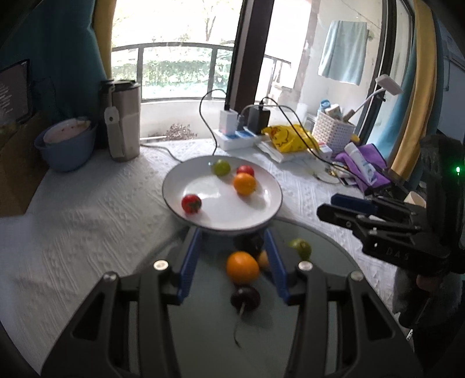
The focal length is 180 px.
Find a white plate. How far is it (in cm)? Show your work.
Location: (221, 215)
Opposite edges: (162, 189), (282, 201)
Size in the image = √((282 - 162)² + (201 - 189)²) = 121 px
Actual size ≈ 17.3 cm
Depth = focal length × actual size / size in the image = 180 × 17.3 / 121 = 25.7 cm
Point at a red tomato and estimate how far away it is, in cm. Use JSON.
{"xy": [246, 171], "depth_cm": 29.8}
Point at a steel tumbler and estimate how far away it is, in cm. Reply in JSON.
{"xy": [123, 122], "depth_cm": 26.2}
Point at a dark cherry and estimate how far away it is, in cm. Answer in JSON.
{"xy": [245, 296], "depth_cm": 14.3}
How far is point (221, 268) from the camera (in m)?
0.187
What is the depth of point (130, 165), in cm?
31.2
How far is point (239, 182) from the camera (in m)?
0.271
